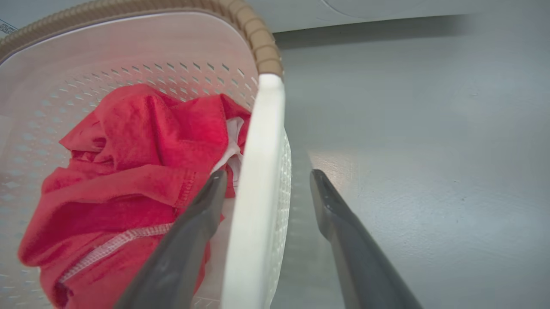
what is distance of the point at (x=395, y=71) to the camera 26.4 cm
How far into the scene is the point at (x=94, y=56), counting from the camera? 19.0 cm
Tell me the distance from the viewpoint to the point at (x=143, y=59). 18.8 cm
